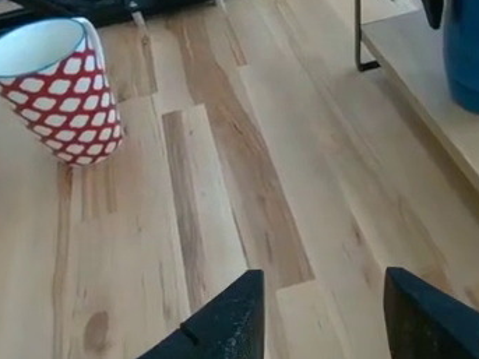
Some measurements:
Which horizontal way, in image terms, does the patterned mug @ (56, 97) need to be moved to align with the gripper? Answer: right
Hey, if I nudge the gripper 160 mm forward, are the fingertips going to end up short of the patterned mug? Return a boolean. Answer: true
